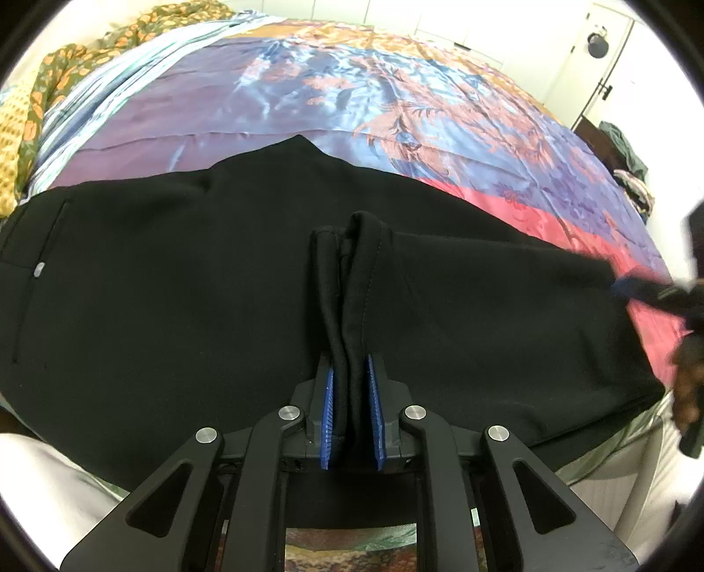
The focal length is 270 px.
Taking depth into account, what's the distance between the black pants seen at column 176, row 286 and the spot at column 397, row 161 (mm)?
Answer:
218
Between the spot at column 435, row 167 and the spot at column 343, row 355, which is further from where the shot was taken?
Answer:
spot at column 435, row 167
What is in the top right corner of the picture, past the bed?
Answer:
It's a white door with a dark handle and something dark and round hanging on it.
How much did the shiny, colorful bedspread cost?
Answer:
Can't tell from the photo.
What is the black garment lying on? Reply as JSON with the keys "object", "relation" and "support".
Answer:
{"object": "black garment", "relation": "on", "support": "bed with a colorful cover"}
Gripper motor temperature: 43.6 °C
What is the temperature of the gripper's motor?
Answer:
43.6 °C
